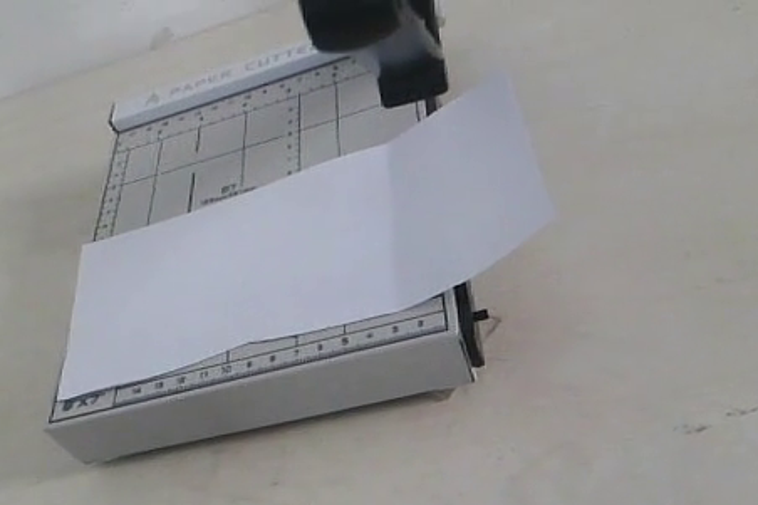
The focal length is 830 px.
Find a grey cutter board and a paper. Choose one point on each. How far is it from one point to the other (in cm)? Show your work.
Grey cutter board: pixel (185, 158), depth ≈ 43.5 cm
Paper: pixel (381, 227), depth ≈ 35.0 cm
Gap in the image plane ≈ 10.9 cm
Depth gap = 43.5 − 35.0 = 8.5 cm
Total distance = √(gap in the image plane² + depth gap²) = √(10.9² + 8.5²) = 13.8 cm
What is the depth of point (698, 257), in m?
0.332
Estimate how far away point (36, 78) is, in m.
0.631
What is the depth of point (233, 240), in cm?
38.0
